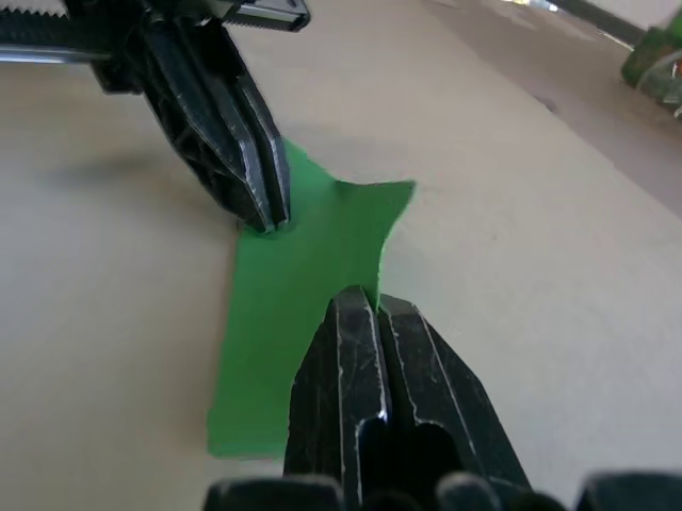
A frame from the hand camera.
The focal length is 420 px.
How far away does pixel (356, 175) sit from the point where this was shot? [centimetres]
17.9 centimetres
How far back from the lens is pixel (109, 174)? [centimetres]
14.0 centimetres
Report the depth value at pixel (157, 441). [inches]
3.4 inches
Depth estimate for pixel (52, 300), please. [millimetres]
102 millimetres
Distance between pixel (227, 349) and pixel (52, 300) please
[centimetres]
4.4 centimetres
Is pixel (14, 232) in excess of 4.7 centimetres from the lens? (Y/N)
Y
